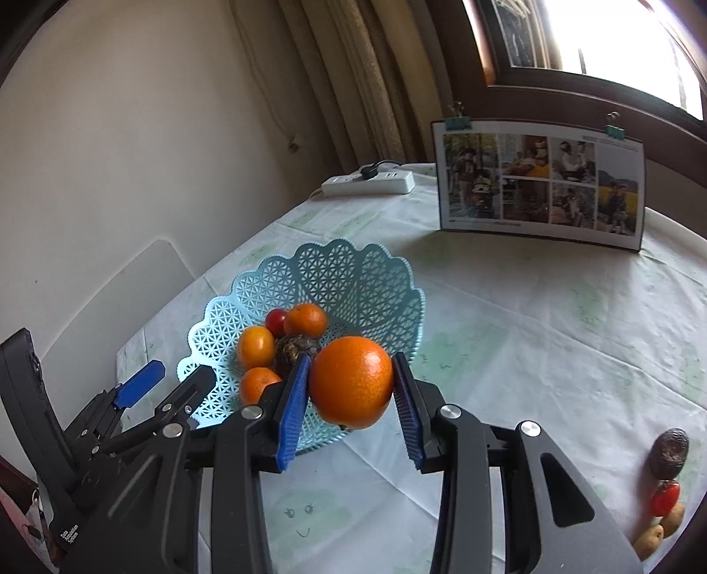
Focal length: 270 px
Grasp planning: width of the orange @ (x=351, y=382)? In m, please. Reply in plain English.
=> Width-wise, the orange @ (x=351, y=382) comes in at 0.035 m.
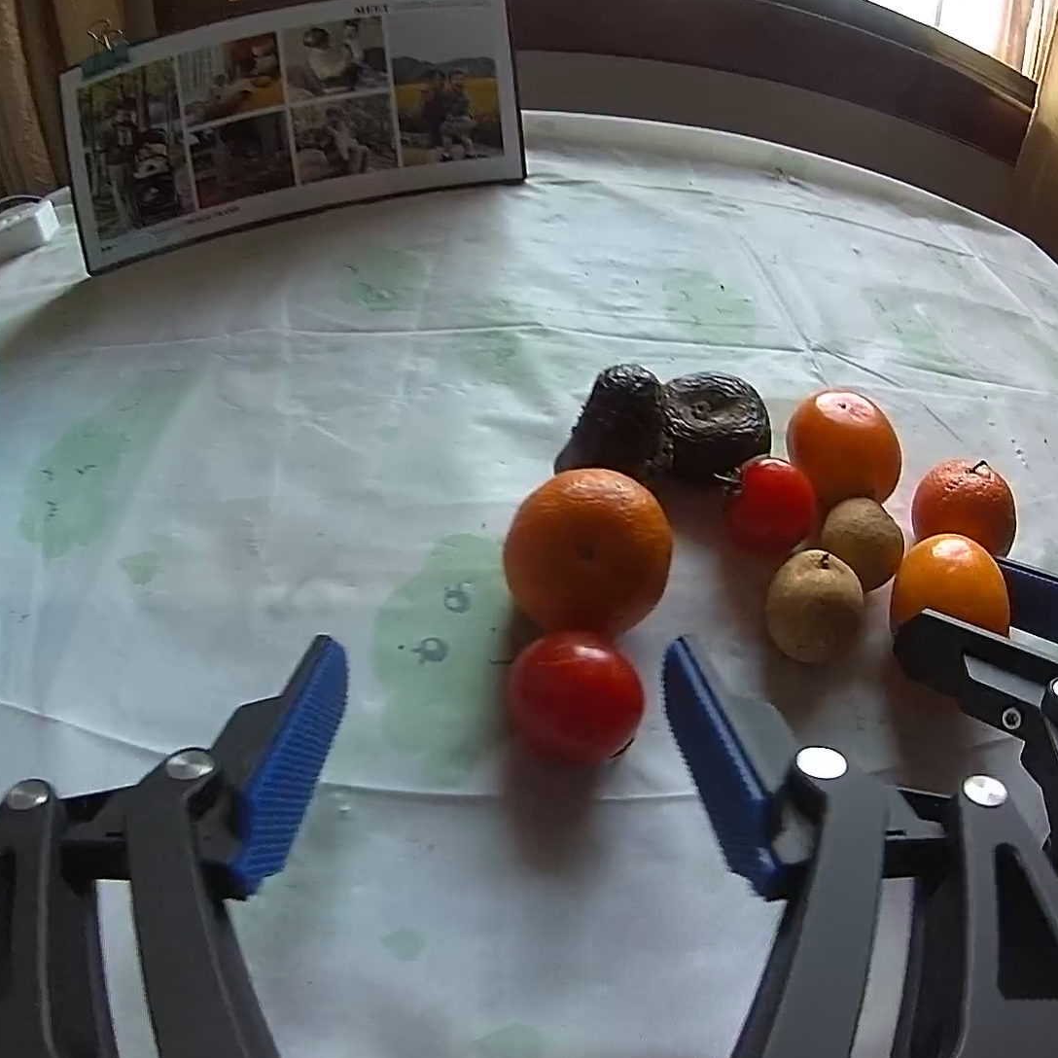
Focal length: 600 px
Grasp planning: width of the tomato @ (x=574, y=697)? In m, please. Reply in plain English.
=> Width-wise, the tomato @ (x=574, y=697) comes in at 0.028 m.
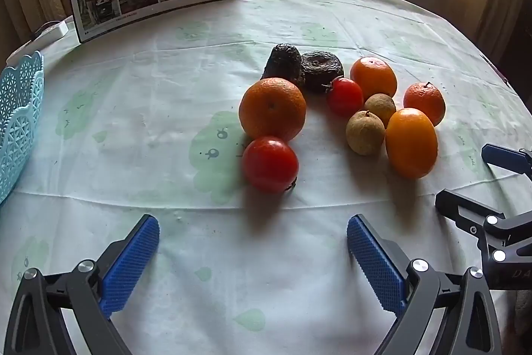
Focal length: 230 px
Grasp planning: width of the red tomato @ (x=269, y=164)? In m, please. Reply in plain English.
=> Width-wise, the red tomato @ (x=269, y=164) comes in at 0.029 m.
